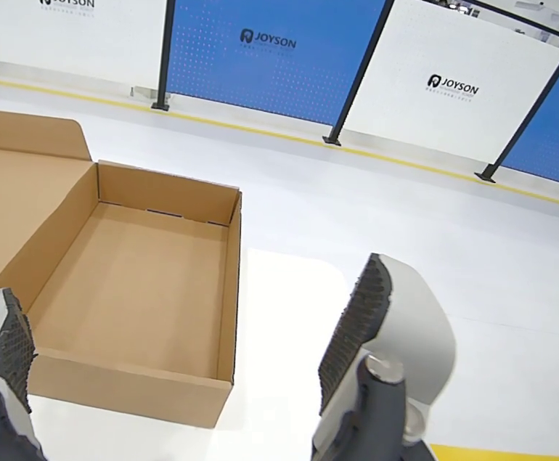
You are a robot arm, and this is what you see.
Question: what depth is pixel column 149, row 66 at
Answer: 247 centimetres.

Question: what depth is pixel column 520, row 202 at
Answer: 292 centimetres.

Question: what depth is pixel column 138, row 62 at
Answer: 244 centimetres.

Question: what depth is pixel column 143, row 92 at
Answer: 260 centimetres.

